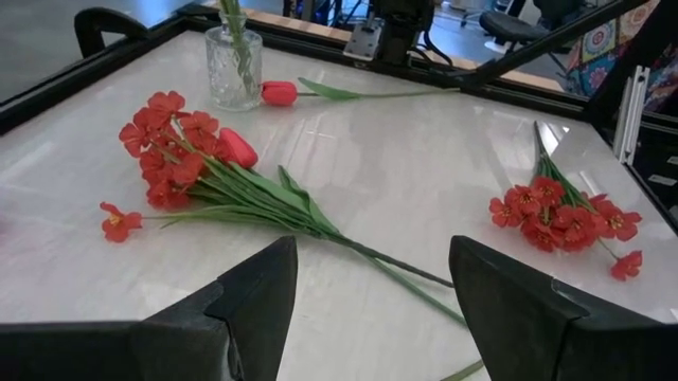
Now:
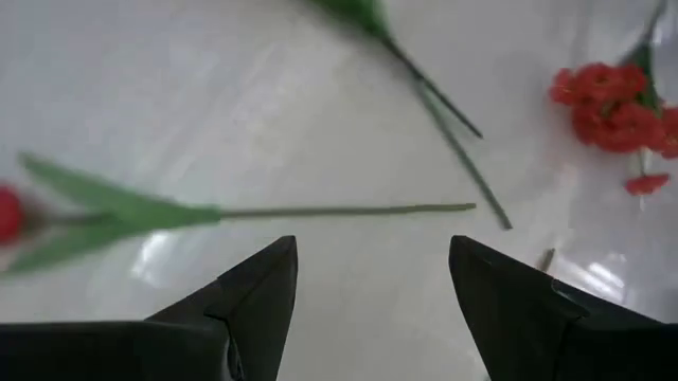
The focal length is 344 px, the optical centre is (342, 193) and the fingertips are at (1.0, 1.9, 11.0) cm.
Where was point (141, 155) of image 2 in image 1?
out of view
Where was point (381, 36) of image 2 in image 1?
[327, 235]
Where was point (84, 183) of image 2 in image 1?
out of view
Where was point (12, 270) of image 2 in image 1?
out of view
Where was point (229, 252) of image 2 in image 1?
out of view
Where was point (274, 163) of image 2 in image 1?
out of view
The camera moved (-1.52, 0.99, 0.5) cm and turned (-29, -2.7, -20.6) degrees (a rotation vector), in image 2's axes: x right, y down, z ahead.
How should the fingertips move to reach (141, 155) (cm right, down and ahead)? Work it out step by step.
In image 1: out of view, so can't triangulate
Estimated depth ≈ 20.4 cm
Right of the camera = (x − centre x) × depth / focal length = (141 − 342) × 20.4 / 344 = -11.9 cm
Down from the camera = (y − centre y) × depth / focal length = (155 − 193) × 20.4 / 344 = -2.3 cm
Offset = (right, down, depth) − fingertips = (-11.9, -2.3, 20.4) − (1.0, 1.9, 11.0) = (-12.9, -4.2, 9.4) cm
Would closing now pinch that exact spot? no
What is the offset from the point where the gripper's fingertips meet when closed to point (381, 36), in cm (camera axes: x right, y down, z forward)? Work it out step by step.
In image 1: (327, 235)
Lens distortion: small
Without the rotation = (327, 235) rotated by (29, 2.7, 20.6) degrees = (361, 52)
Parallax in x = 361 − 381 = -20 px
Pixels from centre = 361 − 342 = 19 px
Depth = (focal length × move right − pixels from centre × move ahead) / parallax = (344 × (-1.52) − 19 × 0.5) / (-20) = (-522.88 − 9.5) / (-20) = -532.38 / (-20) = 26.6 cm
Right of the camera ≈ 3.1 cm
Down from the camera ≈ -12.3 cm
Offset = (right, down, depth) − fingertips = (3.1, -12.3, 26.6) − (1.0, 1.9, 11.0) = (2.1, -14.2, 15.6) cm
Would closing now pinch that exact spot? no
